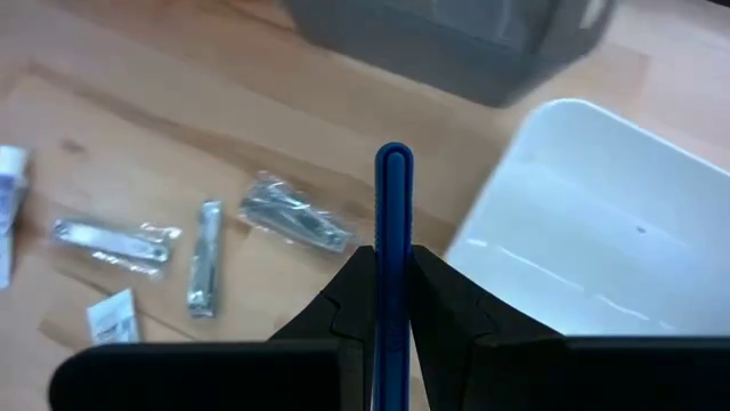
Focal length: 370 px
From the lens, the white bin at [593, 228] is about 24.3 cm away.
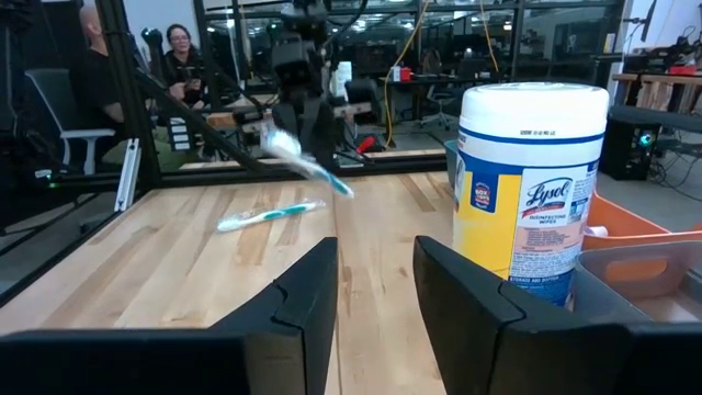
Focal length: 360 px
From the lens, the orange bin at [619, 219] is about 43.5 cm away.
